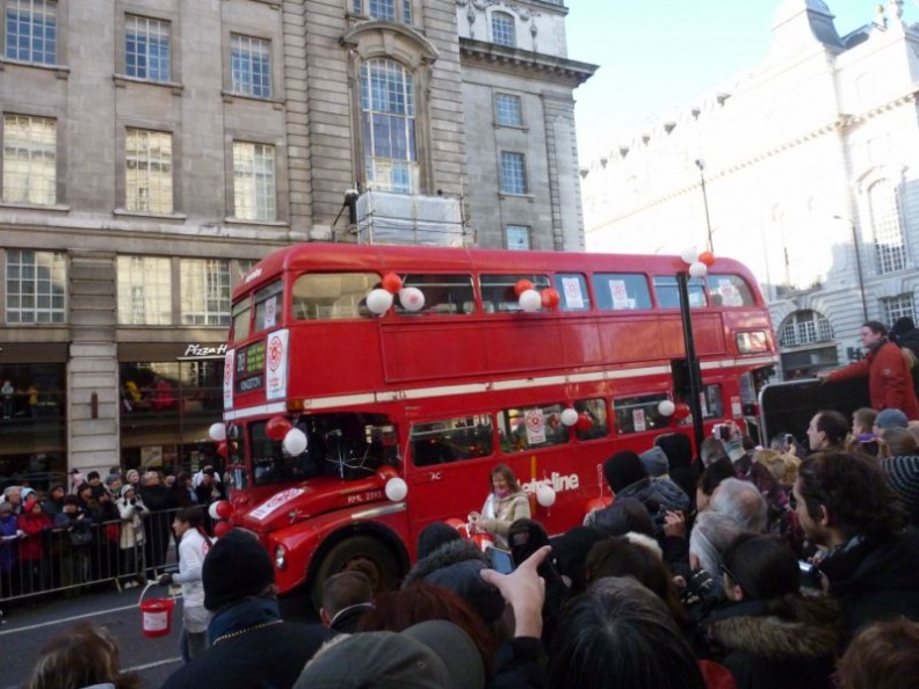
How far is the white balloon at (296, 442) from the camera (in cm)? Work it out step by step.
Opposite edges: (294, 427), (294, 457)
True span ≈ 35.9 cm
Apparent span = 457 − 427 = 30 px
Focal length ≈ 680 px
Depth = focal length × true span / apparent span = 680 × 35.9 / 30 = 813.7 cm
